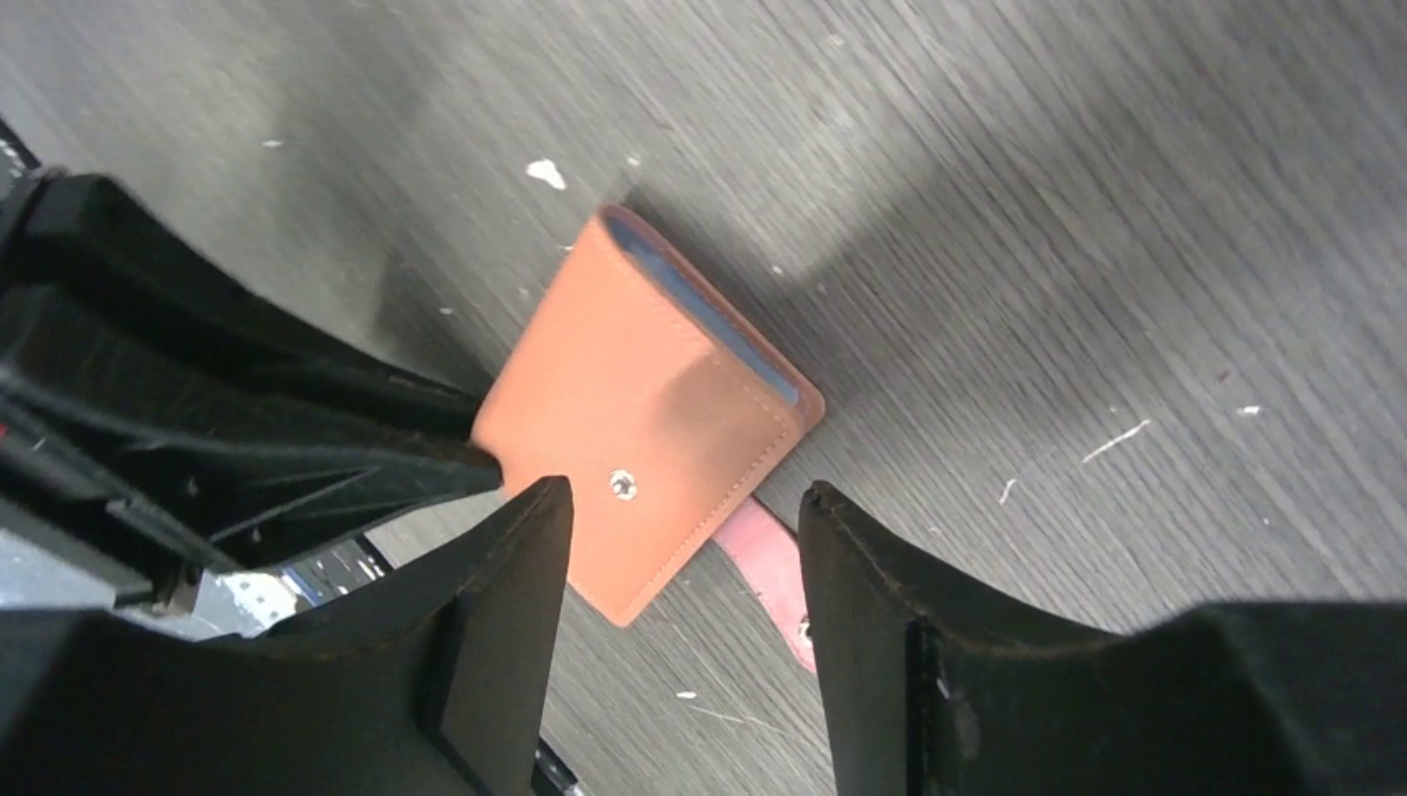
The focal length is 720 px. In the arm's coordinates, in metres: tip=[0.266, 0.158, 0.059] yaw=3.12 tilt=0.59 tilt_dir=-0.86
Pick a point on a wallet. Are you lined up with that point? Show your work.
Wallet: pixel (647, 402)
Going straight down, the gripper lands at: (721, 446)
Offset right in the image ≈ -0.020 m
Offset up in the image ≈ 0.007 m
Image right, in the arm's axes = (cos(yaw), sin(yaw)) = (cos(3.12), sin(3.12)) = (-1.000, 0.022)
Image up, in the arm's axes = (-sin(yaw), cos(yaw)) = (-0.022, -1.000)
Move = offset right * image right + offset up * image up = -0.020 * (-1.000, 0.022) + 0.007 * (-0.022, -1.000) = (0.020, -0.007) m
Goal = tip + move = (0.266, 0.158) + (0.020, -0.007) = (0.286, 0.151) m
Length of the move = sqrt(0.020^2 + (-0.007)^2) = 0.021 m
Lined up (within 0.02 m)? 0.021 >= 0.02, so no
